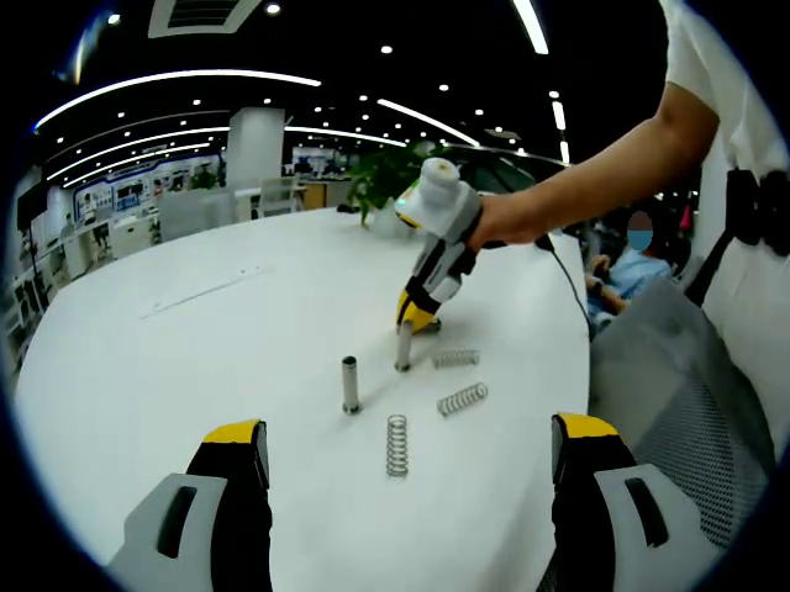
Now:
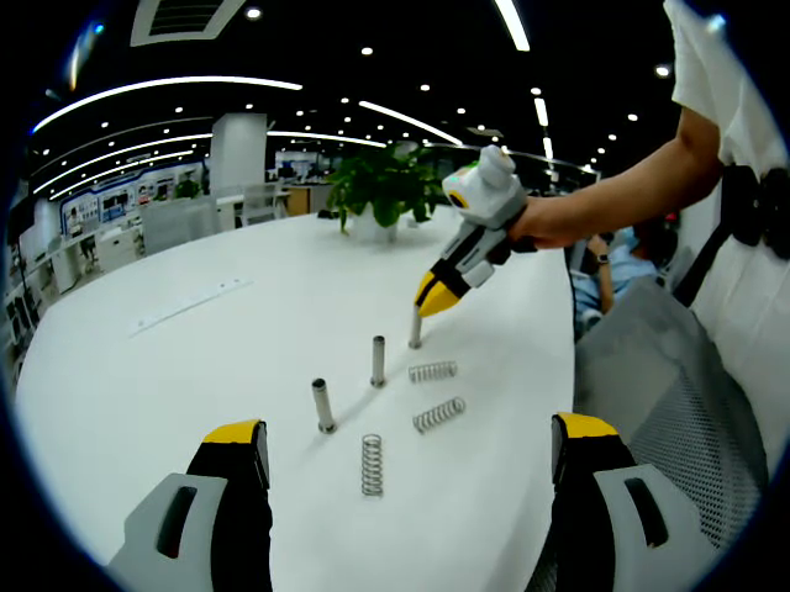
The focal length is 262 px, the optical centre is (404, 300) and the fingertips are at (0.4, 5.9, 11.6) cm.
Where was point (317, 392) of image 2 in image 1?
[347, 370]
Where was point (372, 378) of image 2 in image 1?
[396, 362]
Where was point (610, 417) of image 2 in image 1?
[622, 412]
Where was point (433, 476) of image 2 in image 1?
[456, 458]
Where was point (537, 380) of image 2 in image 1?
[553, 373]
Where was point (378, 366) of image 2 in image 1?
[403, 351]
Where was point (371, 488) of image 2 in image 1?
[395, 469]
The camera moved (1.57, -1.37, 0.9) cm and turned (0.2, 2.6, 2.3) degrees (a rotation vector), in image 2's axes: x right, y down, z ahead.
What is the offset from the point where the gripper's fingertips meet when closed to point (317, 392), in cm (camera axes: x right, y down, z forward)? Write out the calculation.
In image 1: (347, 370)
Lens distortion: too large to triangulate
Estimated depth ≈ 18.2 cm
Right of the camera ≈ -6.6 cm
Down from the camera ≈ 7.0 cm
Offset = (right, down, depth) - fingertips = (-6.6, 7.0, 18.2) - (0.4, 5.9, 11.6) = (-7.0, 1.1, 6.6) cm
Between the fingers? no
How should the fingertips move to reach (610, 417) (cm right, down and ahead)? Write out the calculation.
In image 1: (622, 412)
Lens distortion: too large to triangulate
Estimated depth ≈ 21.1 cm
Right of the camera ≈ 23.9 cm
Down from the camera ≈ 13.6 cm
Offset = (right, down, depth) - fingertips = (23.9, 13.6, 21.1) - (0.4, 5.9, 11.6) = (23.5, 7.7, 9.5) cm
Between the fingers? no
